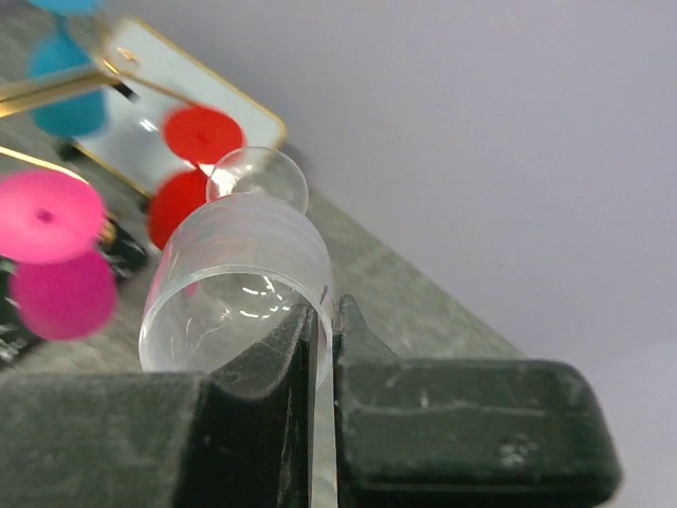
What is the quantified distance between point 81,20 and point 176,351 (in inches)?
35.37

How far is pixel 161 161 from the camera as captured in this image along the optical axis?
0.621m

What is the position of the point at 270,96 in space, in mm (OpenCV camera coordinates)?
(-129, -261, 703)

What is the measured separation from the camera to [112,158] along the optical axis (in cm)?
61.5

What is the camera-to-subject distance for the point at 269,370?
0.079m

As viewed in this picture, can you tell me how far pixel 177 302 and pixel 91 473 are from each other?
0.130m

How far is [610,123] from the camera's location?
0.457 metres

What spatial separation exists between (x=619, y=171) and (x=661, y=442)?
37.5cm

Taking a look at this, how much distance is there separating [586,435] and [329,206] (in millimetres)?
750

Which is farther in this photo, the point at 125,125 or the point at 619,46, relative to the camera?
the point at 125,125

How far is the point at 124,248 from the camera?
0.568 metres

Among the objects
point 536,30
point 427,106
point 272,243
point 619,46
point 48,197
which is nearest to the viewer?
point 272,243

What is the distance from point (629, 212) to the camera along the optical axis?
0.501 m

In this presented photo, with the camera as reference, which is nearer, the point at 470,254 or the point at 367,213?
the point at 470,254

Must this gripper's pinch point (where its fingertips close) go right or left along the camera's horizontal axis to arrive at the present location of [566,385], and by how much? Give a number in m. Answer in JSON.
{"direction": "right", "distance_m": 0.021}

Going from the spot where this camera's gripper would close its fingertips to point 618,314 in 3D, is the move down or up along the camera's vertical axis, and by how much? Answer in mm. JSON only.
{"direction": "down", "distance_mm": 76}

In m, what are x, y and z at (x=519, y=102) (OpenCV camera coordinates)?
(0.209, -0.179, 0.498)

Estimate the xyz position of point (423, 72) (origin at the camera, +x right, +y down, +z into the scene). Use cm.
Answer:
(10.1, -23.3, 54.1)

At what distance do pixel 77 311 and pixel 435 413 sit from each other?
419 mm

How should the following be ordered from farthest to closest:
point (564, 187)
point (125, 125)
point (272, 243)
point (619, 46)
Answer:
point (125, 125) > point (564, 187) > point (619, 46) > point (272, 243)

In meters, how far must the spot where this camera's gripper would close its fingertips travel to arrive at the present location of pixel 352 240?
0.605

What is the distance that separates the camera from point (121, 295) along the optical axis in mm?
553

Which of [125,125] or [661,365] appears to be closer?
[661,365]

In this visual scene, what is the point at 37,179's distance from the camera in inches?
11.69

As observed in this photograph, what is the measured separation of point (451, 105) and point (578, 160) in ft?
0.562

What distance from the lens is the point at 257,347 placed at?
0.089 meters

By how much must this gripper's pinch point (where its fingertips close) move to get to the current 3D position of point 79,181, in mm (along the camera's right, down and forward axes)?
(-197, -69, 160)
